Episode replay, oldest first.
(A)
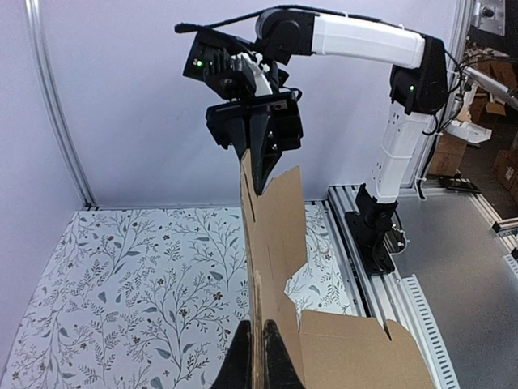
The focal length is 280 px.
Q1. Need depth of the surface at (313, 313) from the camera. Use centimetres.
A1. approx. 45.5 cm

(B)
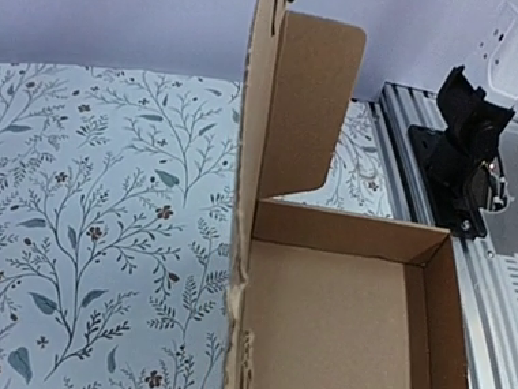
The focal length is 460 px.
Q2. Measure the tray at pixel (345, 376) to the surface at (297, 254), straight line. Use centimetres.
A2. approx. 12.7 cm

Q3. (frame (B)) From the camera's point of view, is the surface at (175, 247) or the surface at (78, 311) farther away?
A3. the surface at (175, 247)

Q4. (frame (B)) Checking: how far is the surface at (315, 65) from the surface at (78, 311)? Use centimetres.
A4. approx. 28.3 cm

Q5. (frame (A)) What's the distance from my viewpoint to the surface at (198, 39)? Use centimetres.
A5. approx. 29.7 cm

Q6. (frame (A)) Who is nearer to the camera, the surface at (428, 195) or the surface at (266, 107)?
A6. the surface at (266, 107)

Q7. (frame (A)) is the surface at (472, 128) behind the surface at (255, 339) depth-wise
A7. yes

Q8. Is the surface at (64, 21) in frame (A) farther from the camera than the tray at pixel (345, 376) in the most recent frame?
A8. yes

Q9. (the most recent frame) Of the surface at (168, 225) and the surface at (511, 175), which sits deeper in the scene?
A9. the surface at (511, 175)

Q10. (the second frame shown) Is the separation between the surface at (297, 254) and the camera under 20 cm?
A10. no

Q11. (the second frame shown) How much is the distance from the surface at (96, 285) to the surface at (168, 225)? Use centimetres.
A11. approx. 9.8 cm

